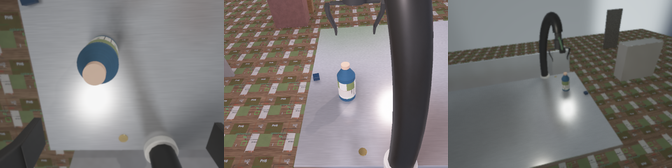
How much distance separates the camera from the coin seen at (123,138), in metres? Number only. 0.443
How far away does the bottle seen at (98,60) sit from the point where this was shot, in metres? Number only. 0.224
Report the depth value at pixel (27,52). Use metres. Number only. 1.157
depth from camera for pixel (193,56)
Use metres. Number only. 0.356
